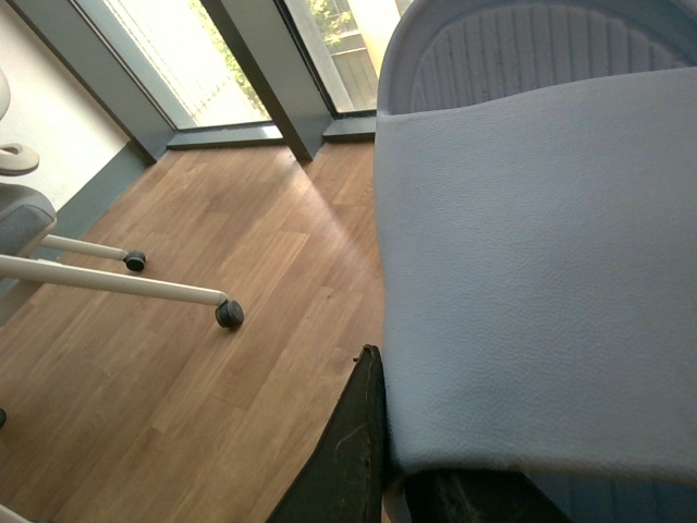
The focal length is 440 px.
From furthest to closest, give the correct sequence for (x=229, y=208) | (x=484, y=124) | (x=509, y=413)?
(x=229, y=208), (x=484, y=124), (x=509, y=413)

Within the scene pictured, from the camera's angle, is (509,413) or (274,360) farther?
(274,360)

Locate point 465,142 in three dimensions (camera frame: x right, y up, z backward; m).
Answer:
(0.023, 0.025, -0.086)

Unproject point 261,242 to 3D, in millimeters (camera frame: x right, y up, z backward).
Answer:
(-237, 69, -1200)

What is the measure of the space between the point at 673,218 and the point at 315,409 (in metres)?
0.776

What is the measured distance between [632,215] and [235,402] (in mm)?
887

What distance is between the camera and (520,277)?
2.67 inches

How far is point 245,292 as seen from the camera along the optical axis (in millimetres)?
1083

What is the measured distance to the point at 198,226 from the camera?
4.542ft

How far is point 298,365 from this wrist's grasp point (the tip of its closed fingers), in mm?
792

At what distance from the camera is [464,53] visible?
11.5 cm

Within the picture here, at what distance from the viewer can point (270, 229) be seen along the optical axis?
122.4 cm

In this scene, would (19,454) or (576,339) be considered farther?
(19,454)

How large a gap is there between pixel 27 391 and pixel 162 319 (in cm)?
41.4

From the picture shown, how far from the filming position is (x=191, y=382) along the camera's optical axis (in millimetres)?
944

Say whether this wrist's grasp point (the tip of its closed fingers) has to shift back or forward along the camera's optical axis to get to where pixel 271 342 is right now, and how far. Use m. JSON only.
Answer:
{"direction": "forward", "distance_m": 0.835}

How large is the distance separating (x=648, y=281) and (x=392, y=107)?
0.071 metres

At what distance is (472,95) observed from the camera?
0.118 m

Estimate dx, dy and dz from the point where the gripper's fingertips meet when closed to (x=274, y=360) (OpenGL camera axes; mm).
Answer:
(-160, -170, -799)

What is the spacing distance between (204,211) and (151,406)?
2.270 ft

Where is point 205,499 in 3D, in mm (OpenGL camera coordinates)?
(-252, -409, -761)

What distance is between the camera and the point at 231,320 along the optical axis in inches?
39.48

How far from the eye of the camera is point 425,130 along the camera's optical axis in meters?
0.093

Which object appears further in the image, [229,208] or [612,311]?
[229,208]

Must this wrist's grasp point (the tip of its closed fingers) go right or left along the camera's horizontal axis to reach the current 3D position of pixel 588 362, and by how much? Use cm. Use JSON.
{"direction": "right", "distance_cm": 2.5}

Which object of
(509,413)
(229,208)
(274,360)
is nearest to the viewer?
(509,413)

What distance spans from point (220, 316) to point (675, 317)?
1.004 meters
